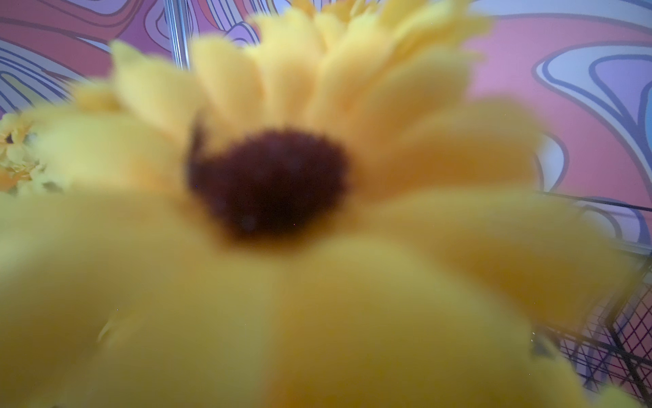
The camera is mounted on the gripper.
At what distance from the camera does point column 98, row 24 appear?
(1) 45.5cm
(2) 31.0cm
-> 1
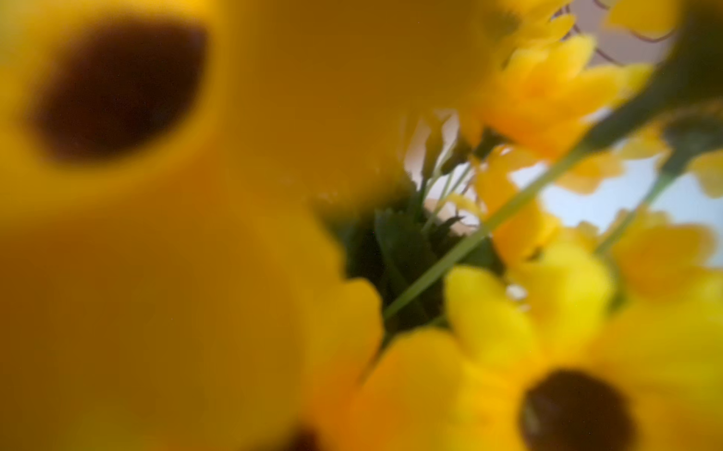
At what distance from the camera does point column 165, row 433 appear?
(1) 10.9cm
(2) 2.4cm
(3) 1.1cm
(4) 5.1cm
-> 4
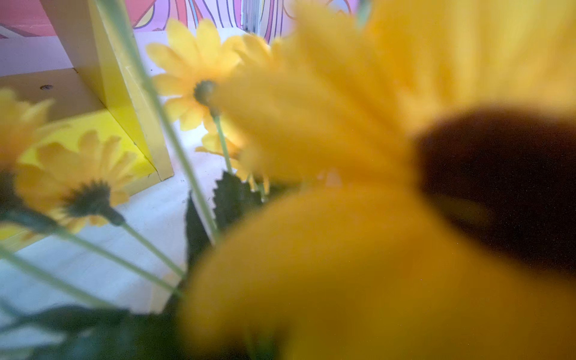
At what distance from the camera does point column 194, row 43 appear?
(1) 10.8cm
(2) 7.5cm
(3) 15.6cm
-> 1
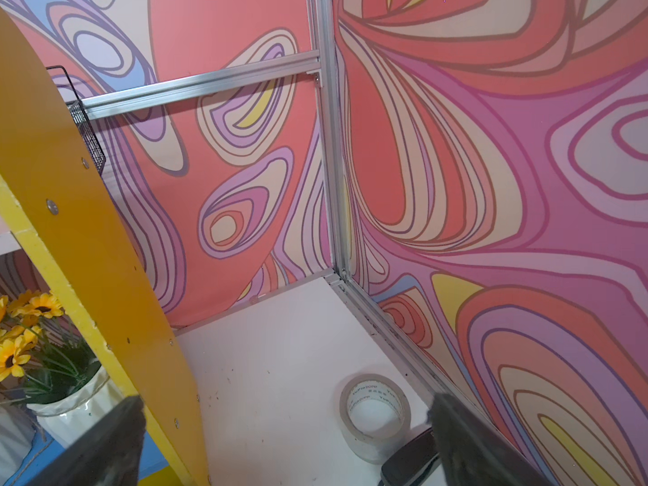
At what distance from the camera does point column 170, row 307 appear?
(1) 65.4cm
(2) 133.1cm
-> 1
